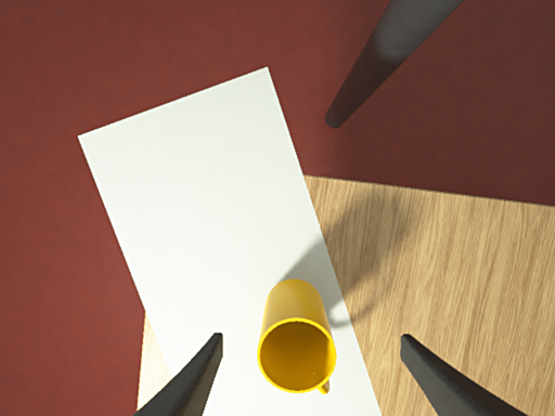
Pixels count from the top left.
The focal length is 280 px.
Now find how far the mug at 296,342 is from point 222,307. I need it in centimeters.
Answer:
11.3
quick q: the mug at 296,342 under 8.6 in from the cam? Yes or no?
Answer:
no
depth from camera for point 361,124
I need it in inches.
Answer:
49.2
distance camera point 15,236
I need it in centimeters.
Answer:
135.5
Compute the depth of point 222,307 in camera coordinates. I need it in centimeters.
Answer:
40.2
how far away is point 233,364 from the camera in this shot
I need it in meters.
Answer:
0.410
